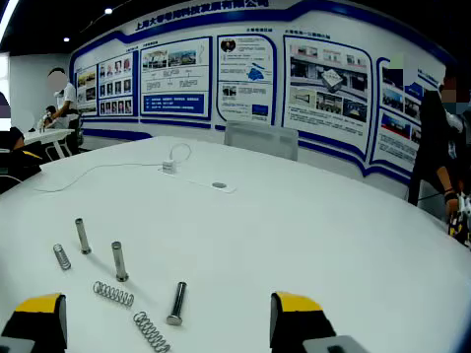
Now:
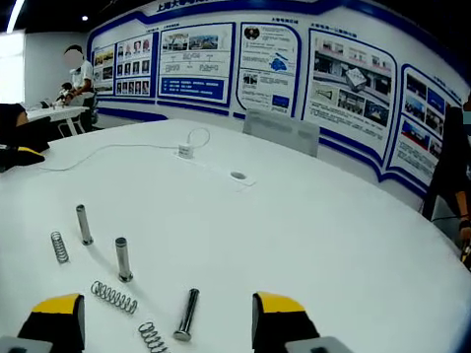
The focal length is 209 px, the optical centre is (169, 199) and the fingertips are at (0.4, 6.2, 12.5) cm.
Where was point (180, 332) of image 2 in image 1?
[172, 316]
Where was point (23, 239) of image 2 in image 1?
[27, 253]
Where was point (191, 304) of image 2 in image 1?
[180, 294]
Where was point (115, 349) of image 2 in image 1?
[115, 336]
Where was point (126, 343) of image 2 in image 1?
[124, 331]
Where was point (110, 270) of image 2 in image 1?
[108, 273]
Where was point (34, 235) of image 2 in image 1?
[38, 249]
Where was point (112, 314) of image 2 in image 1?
[112, 307]
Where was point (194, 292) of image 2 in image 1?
[182, 285]
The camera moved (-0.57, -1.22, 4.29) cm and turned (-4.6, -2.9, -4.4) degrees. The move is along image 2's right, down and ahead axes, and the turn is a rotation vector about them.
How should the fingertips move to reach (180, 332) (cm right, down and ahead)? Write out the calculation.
Match in image 1: (172, 316)
Lens distortion: too large to triangulate
Estimated depth: about 15.8 cm
Right of the camera: about 1.0 cm
Down from the camera: about 11.8 cm
Offset = (right, down, depth) - fingertips = (1.0, 11.8, 15.8) - (0.4, 6.2, 12.5) = (0.6, 5.6, 3.3) cm
Between the fingers? no
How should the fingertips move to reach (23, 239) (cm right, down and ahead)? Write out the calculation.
Match in image 1: (27, 253)
Lens distortion: too large to triangulate
Estimated depth: about 26.1 cm
Right of the camera: about -22.6 cm
Down from the camera: about 6.1 cm
Offset = (right, down, depth) - fingertips = (-22.6, 6.1, 26.1) - (0.4, 6.2, 12.5) = (-23.0, -0.1, 13.6) cm
Between the fingers? no
